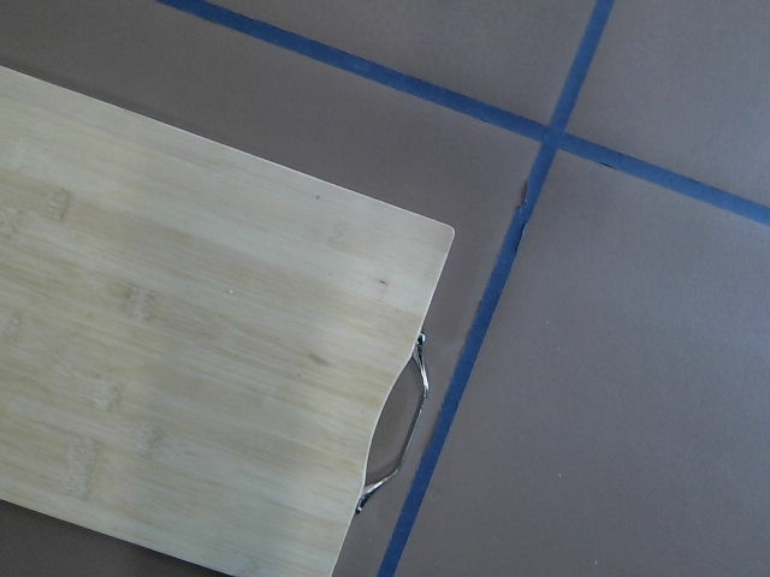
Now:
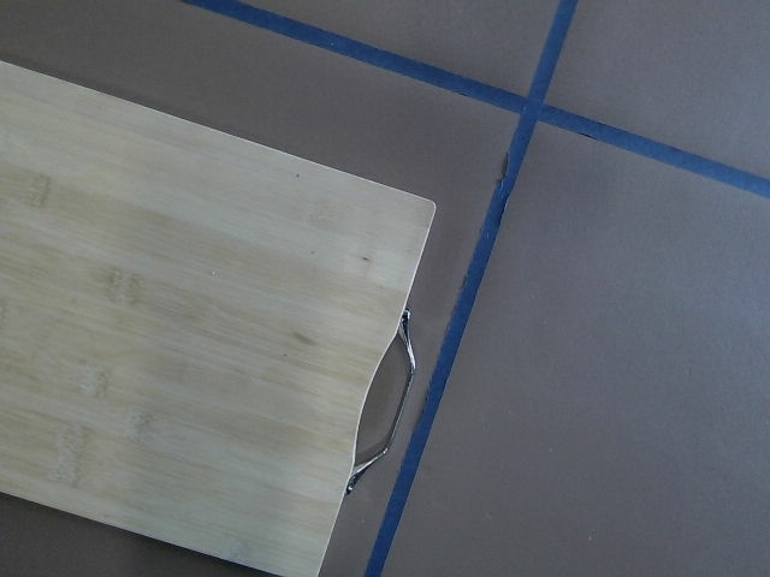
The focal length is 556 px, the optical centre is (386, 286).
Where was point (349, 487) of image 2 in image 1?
[358, 507]
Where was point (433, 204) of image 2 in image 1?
[452, 230]
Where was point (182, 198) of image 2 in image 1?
[201, 216]
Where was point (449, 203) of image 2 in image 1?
[466, 228]
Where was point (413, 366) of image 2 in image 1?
[426, 388]
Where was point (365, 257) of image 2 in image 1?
[382, 280]
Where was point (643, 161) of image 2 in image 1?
[661, 192]
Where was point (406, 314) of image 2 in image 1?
[420, 337]
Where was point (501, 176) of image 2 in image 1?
[519, 202]
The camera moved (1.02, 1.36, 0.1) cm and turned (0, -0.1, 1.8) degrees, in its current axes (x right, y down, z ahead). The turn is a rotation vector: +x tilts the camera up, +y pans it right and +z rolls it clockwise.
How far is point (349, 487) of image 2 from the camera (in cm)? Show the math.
Same point in image 1: (358, 507)
Lens distortion: small
Without the rotation = (358, 507) rotated by (0, 0.1, -1.8) degrees = (366, 508)
Parallax in y = 508 - 487 = 21 px
Pixels from centre = 508 - 286 = 222 px
Depth = (focal length × move down - pixels from centre × move ahead) / parallax = (556 × 1.36 - 222 × 0.1) / 21 = (756.16 - 22.2) / 21 = 733.96 / 21 = 35.0 cm
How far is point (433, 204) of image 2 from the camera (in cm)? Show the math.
Same point in image 1: (452, 230)
Lens distortion: small
Without the rotation = (452, 230) rotated by (0, 0.1, -1.8) degrees = (451, 228)
Parallax in y = 228 - 204 = 24 px
Pixels from centre = 228 - 286 = -58 px
Depth = (focal length × move down - pixels from centre × move ahead) / parallax = (556 × 1.36 - (-58) × 0.1) / 24 = (756.16 - (-5.8)) / 24 = 761.96 / 24 = 31.7 cm
